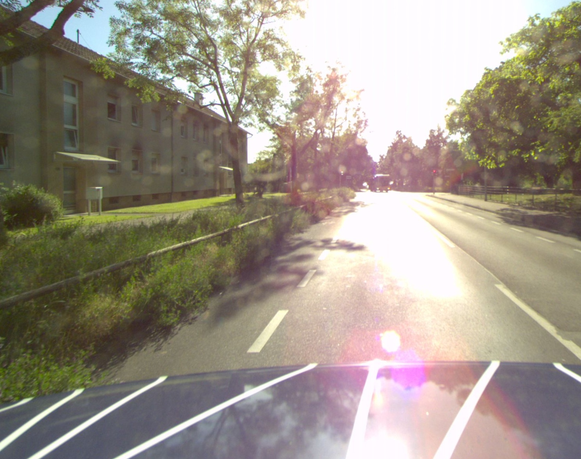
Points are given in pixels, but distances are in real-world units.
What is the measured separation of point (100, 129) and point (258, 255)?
52.9 ft

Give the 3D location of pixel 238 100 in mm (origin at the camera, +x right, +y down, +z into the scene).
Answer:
(-2016, -5397, 15129)

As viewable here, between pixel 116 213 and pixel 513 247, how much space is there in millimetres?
17811

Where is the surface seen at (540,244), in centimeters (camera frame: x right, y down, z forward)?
(669, 48, 836)

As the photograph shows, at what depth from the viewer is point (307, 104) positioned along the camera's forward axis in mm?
20848

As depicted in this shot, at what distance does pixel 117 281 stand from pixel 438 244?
6.94 metres

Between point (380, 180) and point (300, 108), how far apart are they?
50.1 m

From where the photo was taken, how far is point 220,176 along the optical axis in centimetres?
3523

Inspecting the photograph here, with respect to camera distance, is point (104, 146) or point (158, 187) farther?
point (158, 187)

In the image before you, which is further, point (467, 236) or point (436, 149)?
point (436, 149)

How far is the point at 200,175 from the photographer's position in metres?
31.6

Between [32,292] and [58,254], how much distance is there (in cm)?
127

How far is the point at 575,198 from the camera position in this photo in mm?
17060

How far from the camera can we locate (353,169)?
7484cm

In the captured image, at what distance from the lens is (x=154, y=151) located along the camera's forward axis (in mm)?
24733

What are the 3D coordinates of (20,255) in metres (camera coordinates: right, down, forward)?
(-3.37, 0.27, 5.71)

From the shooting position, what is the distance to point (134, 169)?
23.4 m

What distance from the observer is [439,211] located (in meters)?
18.4

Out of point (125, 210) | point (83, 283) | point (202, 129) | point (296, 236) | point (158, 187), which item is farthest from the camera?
point (202, 129)

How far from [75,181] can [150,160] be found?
239 inches

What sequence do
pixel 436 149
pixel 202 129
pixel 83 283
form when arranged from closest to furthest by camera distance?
pixel 83 283 → pixel 202 129 → pixel 436 149

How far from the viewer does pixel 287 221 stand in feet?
39.6

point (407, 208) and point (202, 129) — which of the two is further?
point (202, 129)
